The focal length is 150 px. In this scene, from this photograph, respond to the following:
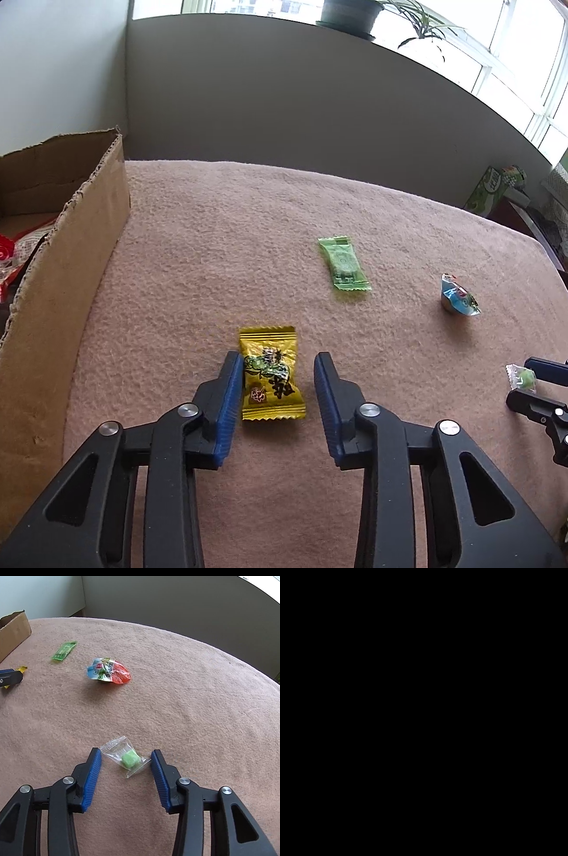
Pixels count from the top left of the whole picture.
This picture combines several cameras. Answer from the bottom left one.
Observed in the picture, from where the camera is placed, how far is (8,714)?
128mm

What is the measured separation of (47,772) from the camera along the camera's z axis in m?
0.11

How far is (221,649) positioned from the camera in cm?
58.1

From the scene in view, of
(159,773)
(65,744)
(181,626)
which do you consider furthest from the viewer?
(181,626)

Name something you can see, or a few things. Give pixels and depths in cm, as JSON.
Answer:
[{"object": "green candy", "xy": [127, 758], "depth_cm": 11.8}, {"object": "pink cloth-covered table", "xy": [171, 707], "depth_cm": 15.1}, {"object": "foil snack", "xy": [108, 671], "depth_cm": 14.8}, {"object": "green wrapper", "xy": [64, 650], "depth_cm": 18.4}]

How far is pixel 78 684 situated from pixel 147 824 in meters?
0.16

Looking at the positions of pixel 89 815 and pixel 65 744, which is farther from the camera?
pixel 65 744

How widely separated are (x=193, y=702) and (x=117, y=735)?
0.09 metres

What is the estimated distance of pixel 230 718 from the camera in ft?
0.50

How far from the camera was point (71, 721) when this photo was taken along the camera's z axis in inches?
5.28

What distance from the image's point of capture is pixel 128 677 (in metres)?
0.16

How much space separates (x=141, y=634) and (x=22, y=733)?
0.23 m

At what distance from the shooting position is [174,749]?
130mm

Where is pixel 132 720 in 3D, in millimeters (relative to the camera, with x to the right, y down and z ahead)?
(-7, 4, 141)

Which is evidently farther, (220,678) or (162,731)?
(220,678)

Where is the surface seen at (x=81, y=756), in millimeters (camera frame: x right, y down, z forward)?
(-50, 35, 118)

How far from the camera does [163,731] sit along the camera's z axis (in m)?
0.14

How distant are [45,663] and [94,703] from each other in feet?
0.38
